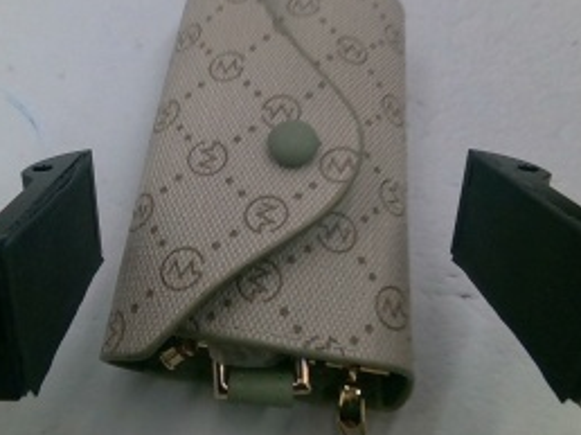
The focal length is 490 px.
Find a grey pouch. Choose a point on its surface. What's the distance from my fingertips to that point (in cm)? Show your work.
Where the fingertips would meet: at (276, 208), depth ~ 11.4 cm
Grey pouch: at (262, 303), depth ~ 8.8 cm
Ahead = object depth - fingertip depth = 8.8 - 11.4 = -2.6 cm
Right of the fingertips ~ -0.5 cm
Down from the fingertips ~ 1.5 cm
Distance = sqrt(ahead**2 + right**2 + down**2) = sqrt((-2.6)**2 + (-0.5)**2 + 1.5**2) = 3.0 cm
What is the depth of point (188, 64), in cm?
11.3
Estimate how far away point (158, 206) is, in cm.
9.6
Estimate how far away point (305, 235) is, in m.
0.094
